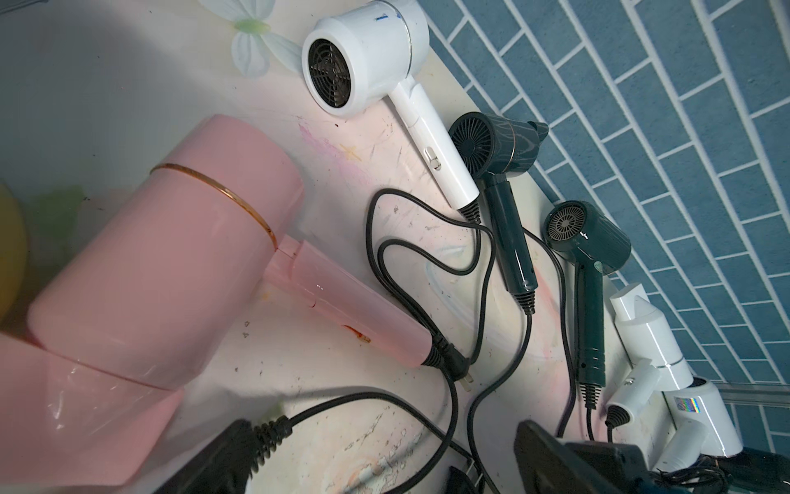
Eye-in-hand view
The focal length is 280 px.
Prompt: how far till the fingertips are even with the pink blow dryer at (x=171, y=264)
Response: 4.3 cm

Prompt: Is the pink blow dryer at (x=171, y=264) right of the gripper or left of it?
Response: left

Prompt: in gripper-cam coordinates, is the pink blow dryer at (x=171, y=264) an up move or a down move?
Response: up

